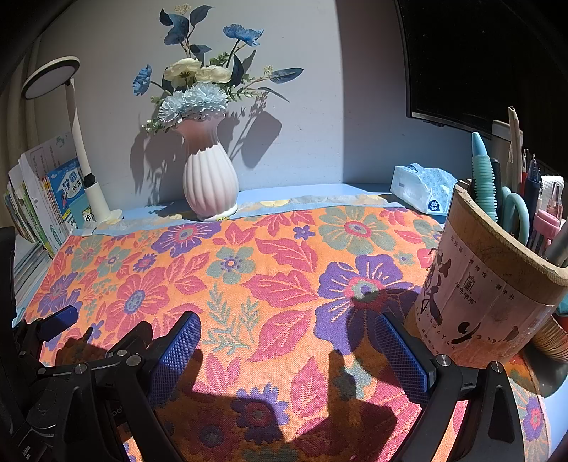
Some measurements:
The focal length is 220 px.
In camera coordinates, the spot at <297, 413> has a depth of 115mm.
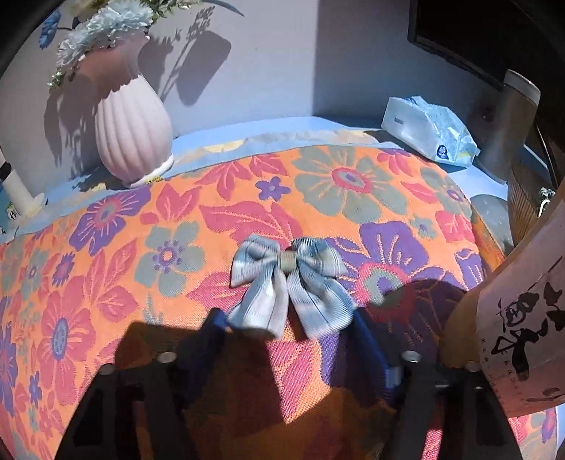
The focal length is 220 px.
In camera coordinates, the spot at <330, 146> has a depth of 228mm.
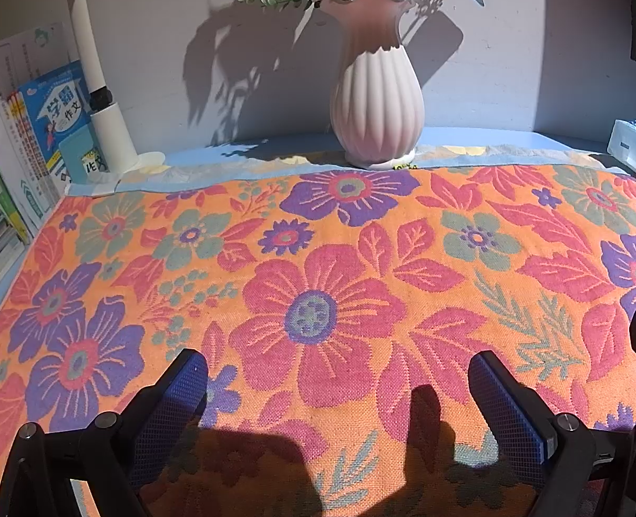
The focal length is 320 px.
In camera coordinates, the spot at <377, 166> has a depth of 298mm.
